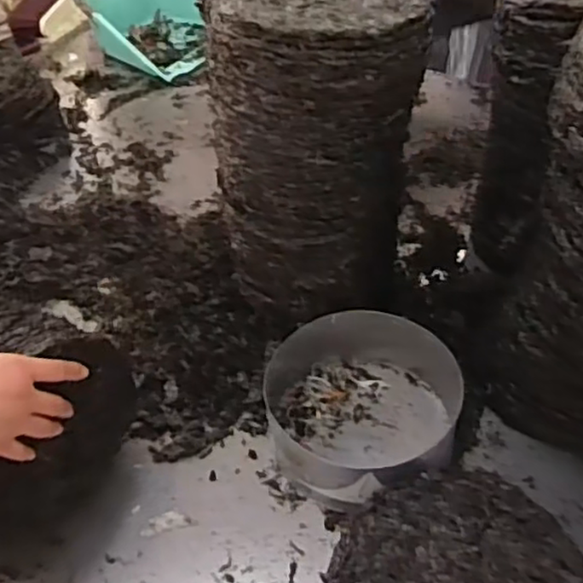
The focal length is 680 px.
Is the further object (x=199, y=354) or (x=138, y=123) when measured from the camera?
(x=138, y=123)

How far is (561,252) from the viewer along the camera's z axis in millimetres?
554

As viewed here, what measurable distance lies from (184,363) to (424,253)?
0.374 meters

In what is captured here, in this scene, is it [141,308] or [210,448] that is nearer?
[210,448]

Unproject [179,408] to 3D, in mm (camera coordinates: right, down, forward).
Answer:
(-128, 134, 782)

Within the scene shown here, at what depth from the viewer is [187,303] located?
876mm

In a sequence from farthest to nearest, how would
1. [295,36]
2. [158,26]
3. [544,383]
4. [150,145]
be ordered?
[158,26], [150,145], [544,383], [295,36]

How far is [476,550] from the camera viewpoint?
0.552 m

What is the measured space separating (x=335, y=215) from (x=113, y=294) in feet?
1.253

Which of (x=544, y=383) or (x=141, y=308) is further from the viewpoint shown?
(x=141, y=308)

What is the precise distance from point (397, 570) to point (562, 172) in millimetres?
355

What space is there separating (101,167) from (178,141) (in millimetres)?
139

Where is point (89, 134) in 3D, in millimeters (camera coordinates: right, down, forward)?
(-359, -280, 1225)

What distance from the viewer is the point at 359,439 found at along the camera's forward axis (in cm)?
75.6

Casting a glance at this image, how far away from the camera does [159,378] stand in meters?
0.808

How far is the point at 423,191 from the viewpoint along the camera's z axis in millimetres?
1047

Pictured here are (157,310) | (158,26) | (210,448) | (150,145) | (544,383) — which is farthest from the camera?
(158,26)

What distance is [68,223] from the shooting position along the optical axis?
1051 mm

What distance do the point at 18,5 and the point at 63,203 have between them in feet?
2.243

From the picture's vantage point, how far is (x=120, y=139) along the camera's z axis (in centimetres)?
121.3

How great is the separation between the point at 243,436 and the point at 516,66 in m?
0.491

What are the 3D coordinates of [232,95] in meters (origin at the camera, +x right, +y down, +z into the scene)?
(-0.056, -0.186, 0.648)

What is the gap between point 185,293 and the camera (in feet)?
2.919
